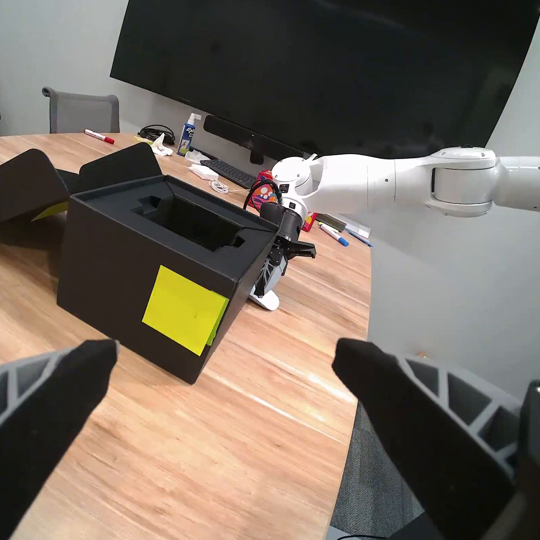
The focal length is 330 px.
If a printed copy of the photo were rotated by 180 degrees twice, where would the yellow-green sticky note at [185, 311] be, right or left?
Left
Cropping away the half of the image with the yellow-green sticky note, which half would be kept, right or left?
Right
